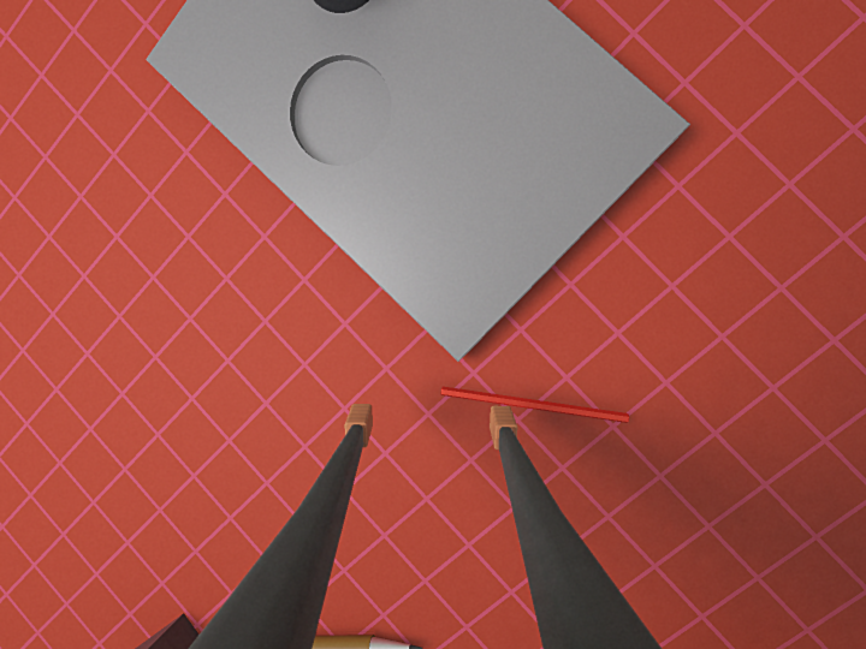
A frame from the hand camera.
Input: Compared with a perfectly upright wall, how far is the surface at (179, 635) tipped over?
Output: Around 0°.
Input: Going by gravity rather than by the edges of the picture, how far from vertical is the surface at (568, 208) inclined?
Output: Around 90°.
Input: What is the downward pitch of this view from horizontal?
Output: Around 80°.
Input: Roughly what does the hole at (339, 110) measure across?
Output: Around 43 mm.
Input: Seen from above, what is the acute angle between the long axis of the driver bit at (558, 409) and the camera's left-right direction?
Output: Around 6°.
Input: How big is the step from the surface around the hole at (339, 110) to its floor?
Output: Around 4 mm.
